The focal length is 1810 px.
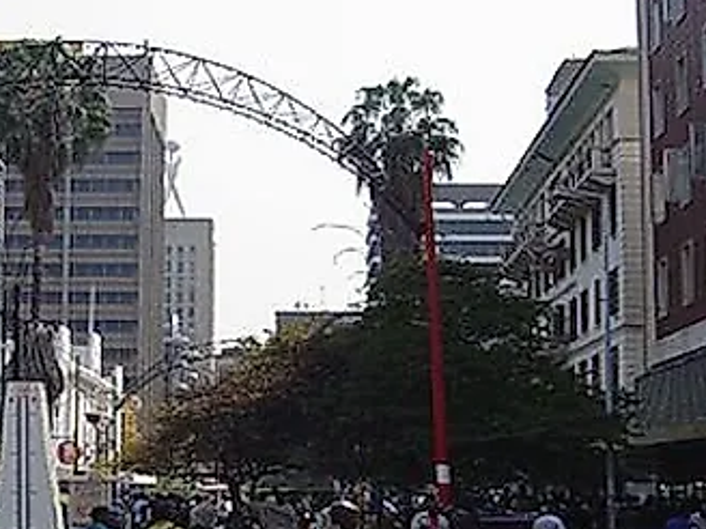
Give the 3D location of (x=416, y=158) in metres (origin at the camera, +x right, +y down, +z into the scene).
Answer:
(2.15, -3.61, 61.99)

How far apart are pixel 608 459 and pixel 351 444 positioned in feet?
20.5

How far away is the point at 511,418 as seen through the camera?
39.1m

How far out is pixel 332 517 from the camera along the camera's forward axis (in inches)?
571

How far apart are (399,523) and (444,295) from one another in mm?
9125

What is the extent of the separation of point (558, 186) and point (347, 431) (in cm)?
3144

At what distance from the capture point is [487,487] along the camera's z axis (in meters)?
45.5

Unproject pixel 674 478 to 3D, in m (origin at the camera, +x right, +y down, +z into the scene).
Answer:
(9.35, 6.24, 52.94)

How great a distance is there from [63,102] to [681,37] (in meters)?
22.3

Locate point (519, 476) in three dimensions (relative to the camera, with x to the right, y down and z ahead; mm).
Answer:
(3815, 4857, 41494)

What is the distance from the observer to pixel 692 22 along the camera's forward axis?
4774cm

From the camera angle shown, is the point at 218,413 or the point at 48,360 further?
the point at 218,413

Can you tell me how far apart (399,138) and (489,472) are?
23.9 m

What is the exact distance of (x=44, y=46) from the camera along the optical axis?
117ft

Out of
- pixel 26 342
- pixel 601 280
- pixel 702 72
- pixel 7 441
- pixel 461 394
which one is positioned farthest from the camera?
pixel 601 280

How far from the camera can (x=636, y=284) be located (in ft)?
201

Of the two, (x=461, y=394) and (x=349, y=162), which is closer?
(x=349, y=162)

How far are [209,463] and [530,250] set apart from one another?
28602 millimetres

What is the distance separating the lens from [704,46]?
4649cm

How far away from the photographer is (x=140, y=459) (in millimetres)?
58883

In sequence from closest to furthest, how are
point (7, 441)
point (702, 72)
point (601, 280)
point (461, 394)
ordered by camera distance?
point (7, 441)
point (461, 394)
point (702, 72)
point (601, 280)

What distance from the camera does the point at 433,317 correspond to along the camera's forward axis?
29.4 metres

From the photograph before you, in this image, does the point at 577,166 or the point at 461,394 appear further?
the point at 577,166
